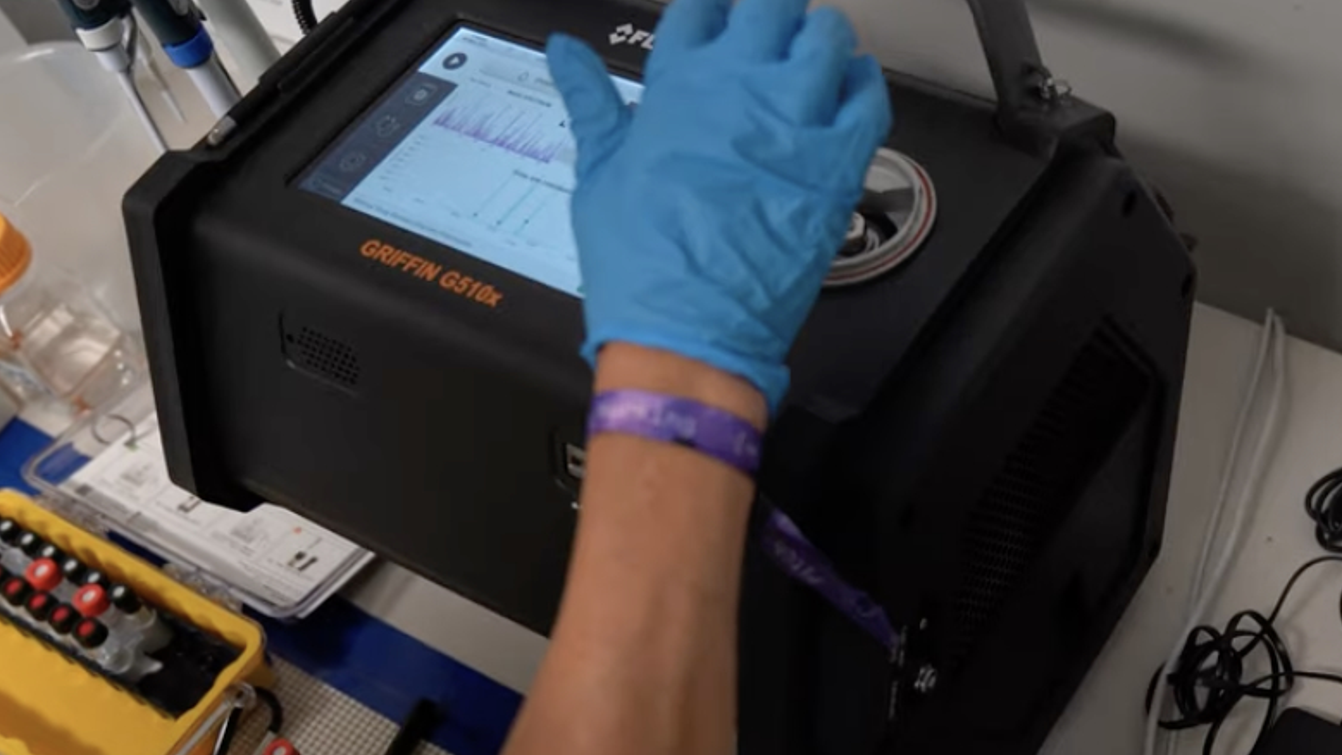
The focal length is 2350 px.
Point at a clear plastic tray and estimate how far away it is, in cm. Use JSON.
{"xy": [180, 523], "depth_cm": 137.1}
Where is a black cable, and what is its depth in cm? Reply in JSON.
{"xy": [1258, 635], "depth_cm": 123.0}
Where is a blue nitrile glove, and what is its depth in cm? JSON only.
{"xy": [722, 169], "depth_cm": 94.0}
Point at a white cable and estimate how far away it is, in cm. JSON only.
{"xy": [1230, 543], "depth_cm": 126.4}
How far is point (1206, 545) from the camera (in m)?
1.27
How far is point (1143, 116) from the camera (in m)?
1.27
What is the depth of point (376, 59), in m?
1.16
